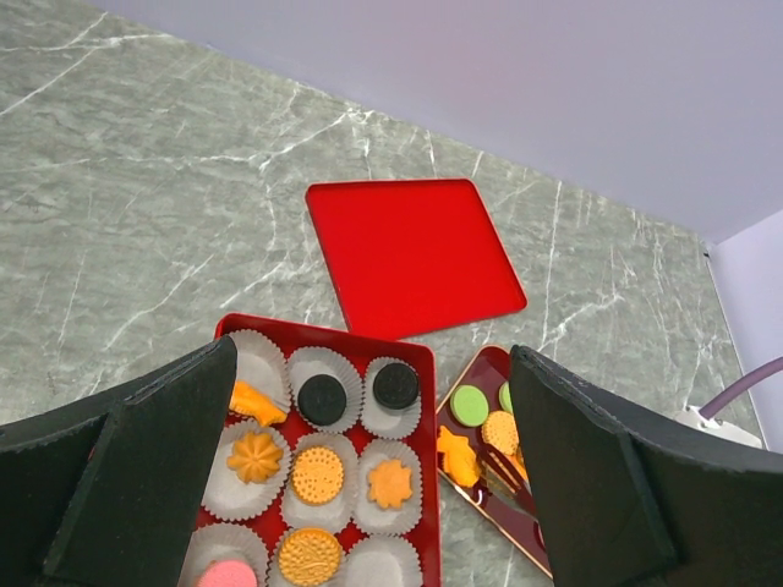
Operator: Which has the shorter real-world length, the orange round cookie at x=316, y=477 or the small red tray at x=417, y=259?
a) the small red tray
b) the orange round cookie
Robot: b)
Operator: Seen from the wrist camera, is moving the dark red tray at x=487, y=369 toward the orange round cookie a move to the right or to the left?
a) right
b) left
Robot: b)
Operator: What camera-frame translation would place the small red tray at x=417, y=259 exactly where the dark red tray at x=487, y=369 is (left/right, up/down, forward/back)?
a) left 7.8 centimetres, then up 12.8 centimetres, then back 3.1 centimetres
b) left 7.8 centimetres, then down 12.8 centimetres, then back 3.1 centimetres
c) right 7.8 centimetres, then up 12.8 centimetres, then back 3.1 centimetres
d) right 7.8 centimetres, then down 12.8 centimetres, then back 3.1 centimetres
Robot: d)
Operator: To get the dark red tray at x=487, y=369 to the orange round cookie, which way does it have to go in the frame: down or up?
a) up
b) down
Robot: b)
